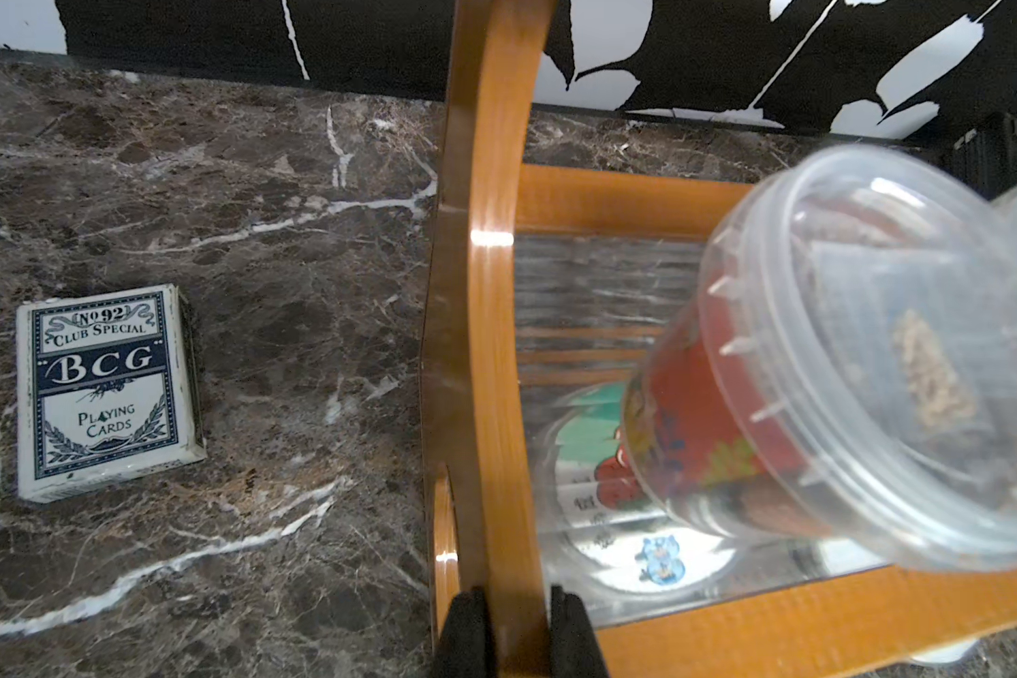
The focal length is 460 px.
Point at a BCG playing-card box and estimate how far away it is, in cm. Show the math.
Location: (107, 389)
Edges: (86, 297), (113, 480)
Span in the image = √((113 − 86)² + (480 − 297)²) = 185 px
Actual span ≈ 9.1 cm
Depth = focal length × actual span ÷ span in the image = 460 × 9.1 ÷ 185 = 22.6 cm
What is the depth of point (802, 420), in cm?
6.4
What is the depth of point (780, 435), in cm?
6.6
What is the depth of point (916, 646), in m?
0.114
